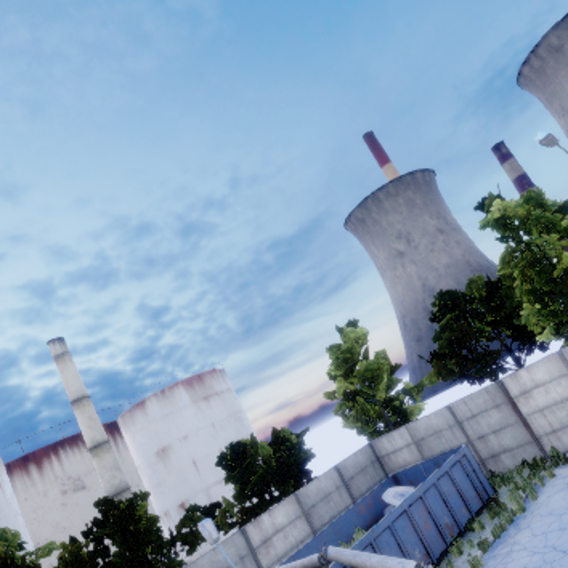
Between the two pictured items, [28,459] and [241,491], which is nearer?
[241,491]

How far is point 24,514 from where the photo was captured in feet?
256

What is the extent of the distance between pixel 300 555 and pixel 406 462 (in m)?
9.09

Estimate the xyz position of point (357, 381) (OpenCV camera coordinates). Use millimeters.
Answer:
(4399, 5684, 29425)

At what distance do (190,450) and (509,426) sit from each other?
132 feet

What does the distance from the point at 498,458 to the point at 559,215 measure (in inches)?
427

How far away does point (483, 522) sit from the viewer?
17592mm

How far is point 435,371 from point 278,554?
12828mm

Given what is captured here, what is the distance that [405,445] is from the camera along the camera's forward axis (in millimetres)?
25321

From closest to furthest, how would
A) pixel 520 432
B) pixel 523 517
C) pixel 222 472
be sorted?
pixel 523 517
pixel 520 432
pixel 222 472

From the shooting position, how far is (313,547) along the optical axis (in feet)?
61.5

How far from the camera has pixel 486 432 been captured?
21946 millimetres

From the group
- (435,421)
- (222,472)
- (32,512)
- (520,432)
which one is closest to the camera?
(520,432)

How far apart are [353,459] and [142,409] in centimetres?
3640

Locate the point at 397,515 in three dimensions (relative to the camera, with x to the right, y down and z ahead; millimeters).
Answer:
(3698, 7444, 16043)

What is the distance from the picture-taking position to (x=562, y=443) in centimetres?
1973

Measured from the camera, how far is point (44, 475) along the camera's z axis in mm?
80249

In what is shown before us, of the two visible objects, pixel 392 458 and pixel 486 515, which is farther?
pixel 392 458

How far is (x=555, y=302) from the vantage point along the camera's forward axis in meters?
19.7

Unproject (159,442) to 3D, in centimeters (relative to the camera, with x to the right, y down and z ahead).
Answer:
(-1262, 1670, 5560)

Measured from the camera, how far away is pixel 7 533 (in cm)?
2077

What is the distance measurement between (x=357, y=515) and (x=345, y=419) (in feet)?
24.8

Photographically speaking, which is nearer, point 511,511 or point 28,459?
point 511,511
